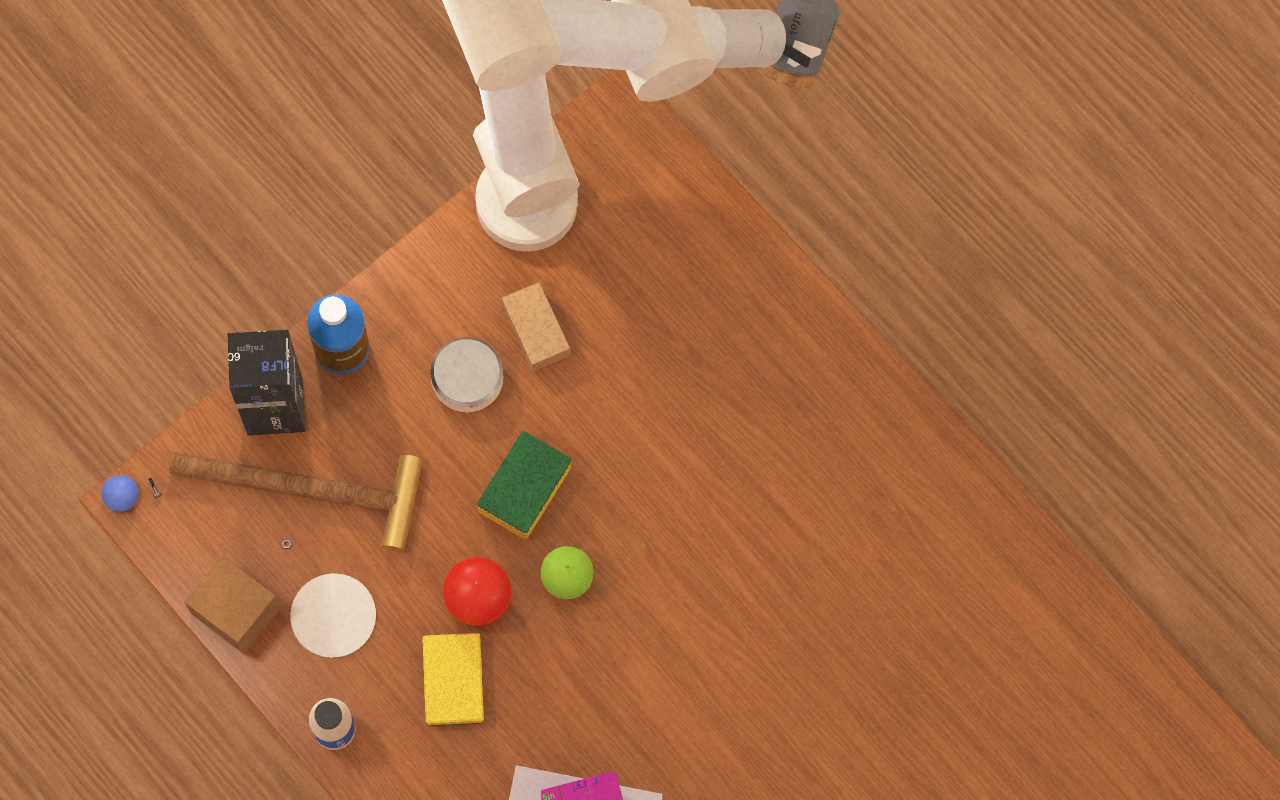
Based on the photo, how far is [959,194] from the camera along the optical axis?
4095mm

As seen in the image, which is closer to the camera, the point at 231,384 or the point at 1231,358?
the point at 231,384

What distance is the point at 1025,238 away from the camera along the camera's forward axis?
4080mm

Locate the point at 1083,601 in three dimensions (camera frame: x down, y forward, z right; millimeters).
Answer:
(236, 3287, 518)

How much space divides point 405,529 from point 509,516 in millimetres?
122

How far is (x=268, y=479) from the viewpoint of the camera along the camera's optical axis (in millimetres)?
3267

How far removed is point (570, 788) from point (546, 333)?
0.595 m

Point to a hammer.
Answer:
(319, 488)

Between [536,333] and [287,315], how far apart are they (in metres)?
0.791

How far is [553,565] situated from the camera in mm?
3223

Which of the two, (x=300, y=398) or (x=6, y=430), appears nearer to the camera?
(x=300, y=398)

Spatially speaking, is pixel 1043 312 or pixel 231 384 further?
pixel 1043 312

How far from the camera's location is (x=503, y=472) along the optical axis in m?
3.265

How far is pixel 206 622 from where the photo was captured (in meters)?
3.208

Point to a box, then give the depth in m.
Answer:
(535, 326), 3.322 m

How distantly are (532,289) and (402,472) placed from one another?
269 millimetres

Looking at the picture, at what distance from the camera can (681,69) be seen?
3.009m

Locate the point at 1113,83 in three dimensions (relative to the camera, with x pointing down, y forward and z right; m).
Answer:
(-0.467, 4.150, 0.699)

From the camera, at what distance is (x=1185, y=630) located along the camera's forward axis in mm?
3933
